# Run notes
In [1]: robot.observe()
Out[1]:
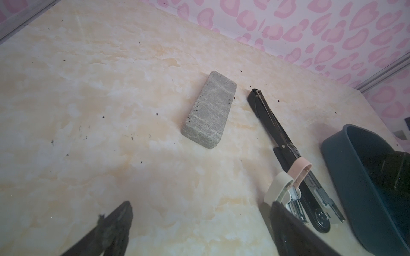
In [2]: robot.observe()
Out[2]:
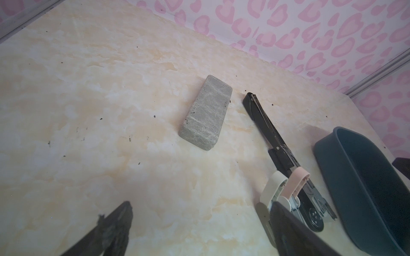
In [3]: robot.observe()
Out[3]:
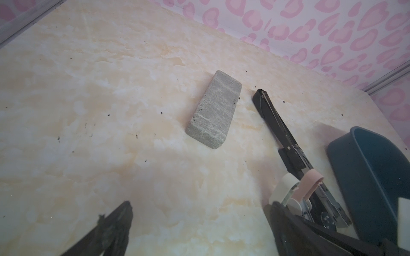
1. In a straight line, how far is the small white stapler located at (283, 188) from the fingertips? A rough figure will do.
~6 in
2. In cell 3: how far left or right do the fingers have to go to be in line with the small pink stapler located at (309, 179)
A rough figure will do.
right: 6 in
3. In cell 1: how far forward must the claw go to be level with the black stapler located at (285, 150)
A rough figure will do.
~7 in
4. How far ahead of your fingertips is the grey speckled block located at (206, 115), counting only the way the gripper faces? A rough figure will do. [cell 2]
~7 in
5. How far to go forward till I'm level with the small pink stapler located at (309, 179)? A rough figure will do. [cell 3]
~4 in
